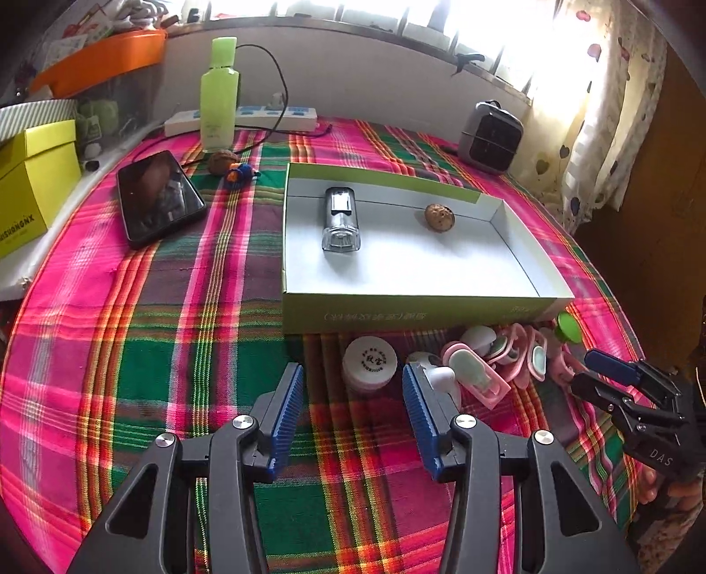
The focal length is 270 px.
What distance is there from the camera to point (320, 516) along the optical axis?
9.5 cm

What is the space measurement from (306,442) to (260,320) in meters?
0.073

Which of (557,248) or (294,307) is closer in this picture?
(294,307)

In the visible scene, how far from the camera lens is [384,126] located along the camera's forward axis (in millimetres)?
478

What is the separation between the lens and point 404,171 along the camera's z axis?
0.319 metres

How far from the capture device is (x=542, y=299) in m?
0.168

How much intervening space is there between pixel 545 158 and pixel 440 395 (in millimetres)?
825

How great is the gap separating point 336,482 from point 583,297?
35.5cm

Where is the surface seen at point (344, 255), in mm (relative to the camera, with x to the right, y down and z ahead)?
(-6, -33, 198)

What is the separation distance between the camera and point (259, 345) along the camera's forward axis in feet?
0.467

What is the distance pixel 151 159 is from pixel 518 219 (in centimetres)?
42.3

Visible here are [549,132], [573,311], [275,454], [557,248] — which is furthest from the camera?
[549,132]

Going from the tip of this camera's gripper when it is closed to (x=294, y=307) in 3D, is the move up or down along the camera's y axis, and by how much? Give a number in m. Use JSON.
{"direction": "up", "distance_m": 0.031}

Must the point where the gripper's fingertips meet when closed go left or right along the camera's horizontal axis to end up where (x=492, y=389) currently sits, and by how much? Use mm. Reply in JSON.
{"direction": "right", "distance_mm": 78}

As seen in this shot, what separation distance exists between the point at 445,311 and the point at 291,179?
0.169 meters

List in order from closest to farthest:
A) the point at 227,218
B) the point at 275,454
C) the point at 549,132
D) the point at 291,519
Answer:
the point at 275,454 < the point at 291,519 < the point at 227,218 < the point at 549,132

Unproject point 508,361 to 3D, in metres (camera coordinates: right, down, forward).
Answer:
(0.100, 0.040, 0.153)

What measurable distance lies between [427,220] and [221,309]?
19.1cm

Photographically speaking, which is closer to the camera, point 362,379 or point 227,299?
point 362,379

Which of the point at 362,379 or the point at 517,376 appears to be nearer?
the point at 362,379

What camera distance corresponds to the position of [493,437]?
67 mm

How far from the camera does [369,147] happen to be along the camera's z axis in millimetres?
366

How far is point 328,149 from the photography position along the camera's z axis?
313 mm

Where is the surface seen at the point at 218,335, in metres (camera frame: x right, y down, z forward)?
(-0.076, 0.020, 0.140)

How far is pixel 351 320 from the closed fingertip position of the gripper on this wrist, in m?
0.028

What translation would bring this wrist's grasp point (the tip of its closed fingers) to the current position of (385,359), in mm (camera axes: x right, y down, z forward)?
(17, -5, 3)

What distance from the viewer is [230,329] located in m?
0.144
